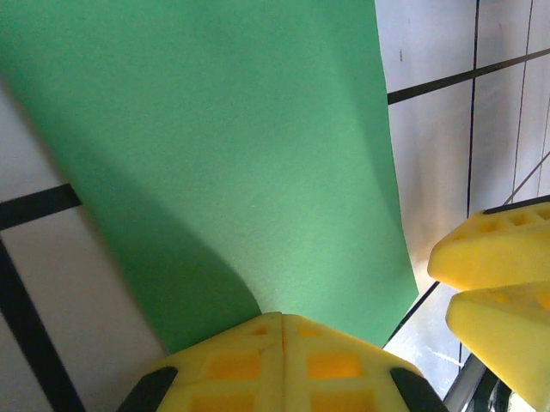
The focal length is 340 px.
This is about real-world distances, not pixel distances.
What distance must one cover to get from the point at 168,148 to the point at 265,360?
4.6cm

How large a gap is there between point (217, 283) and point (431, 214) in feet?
0.39

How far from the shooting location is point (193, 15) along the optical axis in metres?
0.06

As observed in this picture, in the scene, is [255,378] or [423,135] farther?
[423,135]

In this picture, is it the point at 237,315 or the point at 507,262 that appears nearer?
the point at 237,315

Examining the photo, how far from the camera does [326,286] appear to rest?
10.9 cm

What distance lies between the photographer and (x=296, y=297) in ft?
0.33

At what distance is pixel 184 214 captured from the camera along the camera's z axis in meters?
0.07

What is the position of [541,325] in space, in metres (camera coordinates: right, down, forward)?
(0.076, 0.033, 0.095)

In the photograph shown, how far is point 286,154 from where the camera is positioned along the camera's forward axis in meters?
0.09

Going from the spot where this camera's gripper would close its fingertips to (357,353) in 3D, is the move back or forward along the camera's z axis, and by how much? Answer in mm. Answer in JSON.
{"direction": "back", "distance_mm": 24}

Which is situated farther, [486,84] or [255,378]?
[486,84]

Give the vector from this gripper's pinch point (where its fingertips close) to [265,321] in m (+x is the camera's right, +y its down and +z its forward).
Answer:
(-0.003, -0.006, -0.010)

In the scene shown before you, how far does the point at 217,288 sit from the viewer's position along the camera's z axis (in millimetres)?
79

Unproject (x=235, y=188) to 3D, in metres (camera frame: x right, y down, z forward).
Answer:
(-0.009, -0.004, 0.078)

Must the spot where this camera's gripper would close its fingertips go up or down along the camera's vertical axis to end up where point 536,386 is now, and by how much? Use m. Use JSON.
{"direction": "down", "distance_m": 0.018}

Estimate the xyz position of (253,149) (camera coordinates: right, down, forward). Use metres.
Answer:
(-0.005, -0.014, 0.080)

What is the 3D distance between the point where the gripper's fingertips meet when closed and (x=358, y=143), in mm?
62

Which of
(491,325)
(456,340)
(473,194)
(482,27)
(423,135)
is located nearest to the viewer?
(491,325)

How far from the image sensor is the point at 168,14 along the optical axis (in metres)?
0.06

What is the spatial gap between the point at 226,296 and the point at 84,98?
0.05 metres

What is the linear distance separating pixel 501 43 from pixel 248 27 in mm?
185

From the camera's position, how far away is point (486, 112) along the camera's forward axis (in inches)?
7.54

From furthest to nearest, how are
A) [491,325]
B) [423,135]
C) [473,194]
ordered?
[473,194] > [423,135] > [491,325]

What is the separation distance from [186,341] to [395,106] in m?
0.10

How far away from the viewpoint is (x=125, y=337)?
66 mm
